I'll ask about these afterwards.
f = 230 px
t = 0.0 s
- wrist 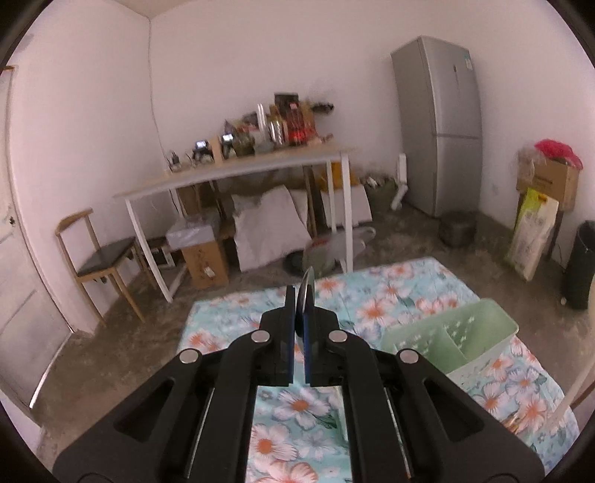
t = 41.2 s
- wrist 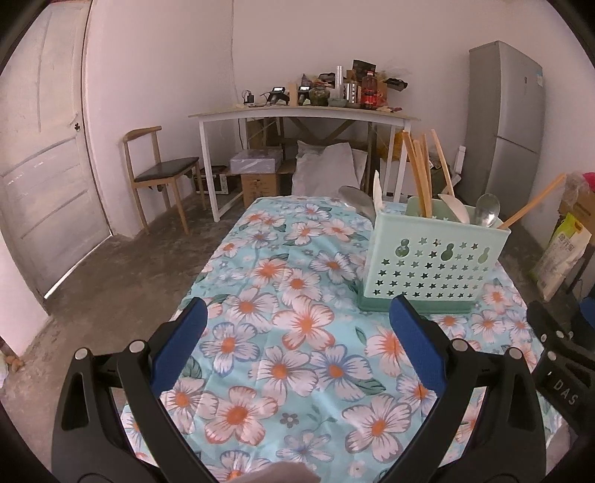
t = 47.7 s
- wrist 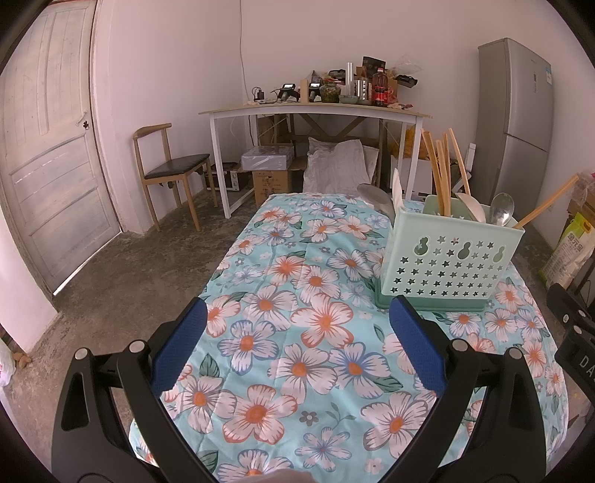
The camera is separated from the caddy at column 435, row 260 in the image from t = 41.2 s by 0.24m.
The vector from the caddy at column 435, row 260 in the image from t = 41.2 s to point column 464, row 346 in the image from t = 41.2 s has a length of 0.20m.
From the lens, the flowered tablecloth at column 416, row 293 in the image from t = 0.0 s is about 0.39m away.
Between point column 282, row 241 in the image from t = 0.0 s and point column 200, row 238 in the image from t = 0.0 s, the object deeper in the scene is point column 282, row 241 in the image from t = 0.0 s.
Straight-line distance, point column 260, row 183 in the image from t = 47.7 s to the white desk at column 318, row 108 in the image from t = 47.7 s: 0.65m.
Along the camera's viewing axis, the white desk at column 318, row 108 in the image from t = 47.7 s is 0.99m out.
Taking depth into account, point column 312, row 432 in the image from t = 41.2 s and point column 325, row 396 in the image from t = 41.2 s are 0.04m apart.
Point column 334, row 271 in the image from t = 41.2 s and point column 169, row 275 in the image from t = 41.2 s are 1.05m apart.
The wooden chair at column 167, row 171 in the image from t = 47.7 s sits 1.23m from the camera.
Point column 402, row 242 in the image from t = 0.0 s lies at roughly 1.57m from the camera.
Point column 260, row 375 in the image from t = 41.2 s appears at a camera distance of 0.21m.
